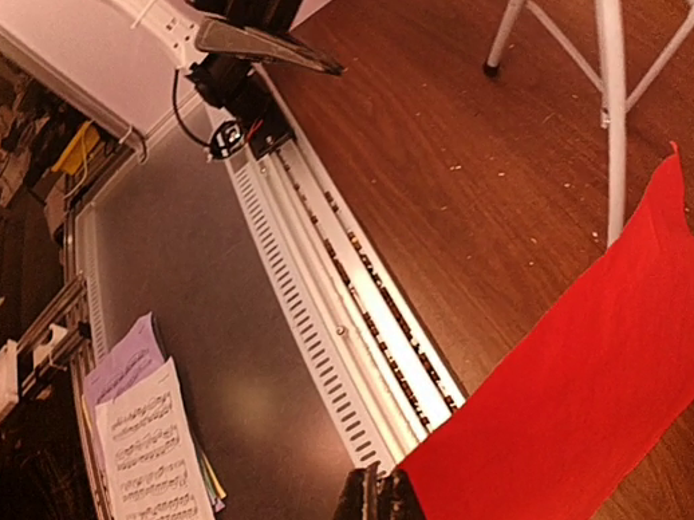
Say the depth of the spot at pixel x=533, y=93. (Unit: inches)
18.6 inches

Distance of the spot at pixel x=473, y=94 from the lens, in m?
0.511 meters

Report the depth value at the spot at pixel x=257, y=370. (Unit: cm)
51.3 centimeters

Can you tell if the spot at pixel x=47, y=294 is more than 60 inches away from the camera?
Yes

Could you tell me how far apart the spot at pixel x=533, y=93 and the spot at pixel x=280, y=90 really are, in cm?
39.9 centimeters

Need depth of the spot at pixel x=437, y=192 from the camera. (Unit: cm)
48.7 centimeters

